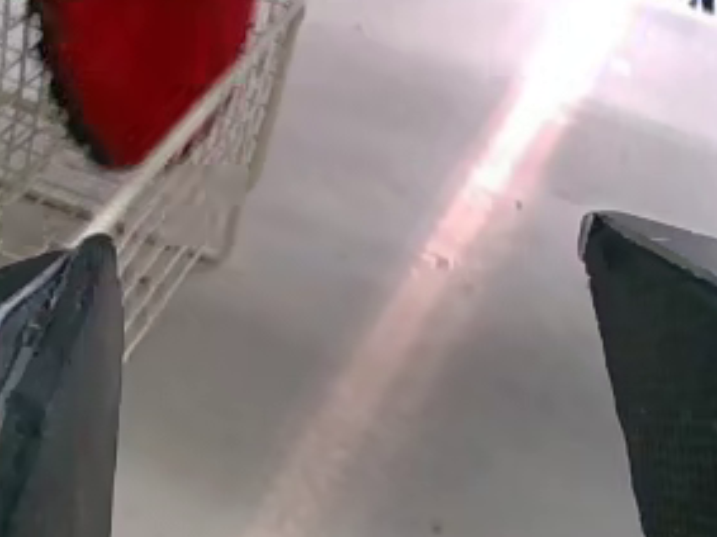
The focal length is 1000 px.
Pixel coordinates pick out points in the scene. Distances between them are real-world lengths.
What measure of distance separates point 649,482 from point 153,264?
0.901ft

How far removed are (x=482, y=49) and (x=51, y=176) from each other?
0.928 feet

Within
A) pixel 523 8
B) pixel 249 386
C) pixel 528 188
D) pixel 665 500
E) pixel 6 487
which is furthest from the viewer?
pixel 523 8

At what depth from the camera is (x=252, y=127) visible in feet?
1.158

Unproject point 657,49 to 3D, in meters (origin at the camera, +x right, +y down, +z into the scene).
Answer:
(0.177, -0.131, 0.611)

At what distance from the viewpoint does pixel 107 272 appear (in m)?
0.089

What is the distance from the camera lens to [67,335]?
7.5 centimetres

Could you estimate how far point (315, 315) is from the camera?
0.353 meters

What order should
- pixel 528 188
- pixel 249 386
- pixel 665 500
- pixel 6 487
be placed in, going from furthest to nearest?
pixel 528 188
pixel 249 386
pixel 665 500
pixel 6 487

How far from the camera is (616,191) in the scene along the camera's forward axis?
47.2 centimetres

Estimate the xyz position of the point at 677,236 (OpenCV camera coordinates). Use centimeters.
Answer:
(2.8, -0.3, 9.1)

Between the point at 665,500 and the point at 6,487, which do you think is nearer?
the point at 6,487

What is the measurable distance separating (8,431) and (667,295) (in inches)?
2.10

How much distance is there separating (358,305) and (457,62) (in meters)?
0.221

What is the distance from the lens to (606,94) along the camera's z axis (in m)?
0.548

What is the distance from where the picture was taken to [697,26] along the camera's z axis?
0.653m

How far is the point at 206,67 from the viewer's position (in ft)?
0.900

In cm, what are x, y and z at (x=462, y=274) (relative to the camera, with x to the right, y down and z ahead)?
(3.9, 0.2, 39.2)

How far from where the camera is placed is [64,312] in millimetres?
77

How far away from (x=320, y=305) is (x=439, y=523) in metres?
0.094

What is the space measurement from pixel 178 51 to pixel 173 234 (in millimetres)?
112

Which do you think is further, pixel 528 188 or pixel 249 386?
pixel 528 188

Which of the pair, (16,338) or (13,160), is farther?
(13,160)
